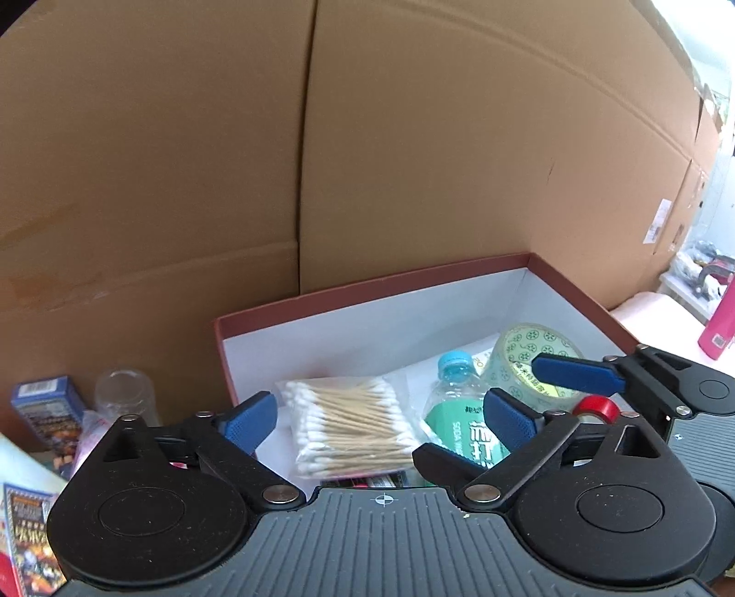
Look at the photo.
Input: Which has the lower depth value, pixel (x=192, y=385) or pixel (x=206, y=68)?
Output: Pretty sure it's pixel (x=206, y=68).
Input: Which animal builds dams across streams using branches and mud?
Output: Beavers build dams across streams using branches and mud.
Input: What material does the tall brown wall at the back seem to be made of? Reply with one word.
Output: Cardboard
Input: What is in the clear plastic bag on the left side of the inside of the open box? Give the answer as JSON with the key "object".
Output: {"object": "cotton swabs"}
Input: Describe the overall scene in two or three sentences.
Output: A black and grey robotic gripper with blue pads is positioned over an open box with a white interior and a reddish-brown rim. The box holds a bag of cotton swabs, a plastic bottle with a blue cap and a roll of tape, among other things. Large sheets of brown cardboard stand behind it, with a few small packages off to the left.
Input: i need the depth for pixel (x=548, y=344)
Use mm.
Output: Roughly 283 millimetres from the viewpoint.
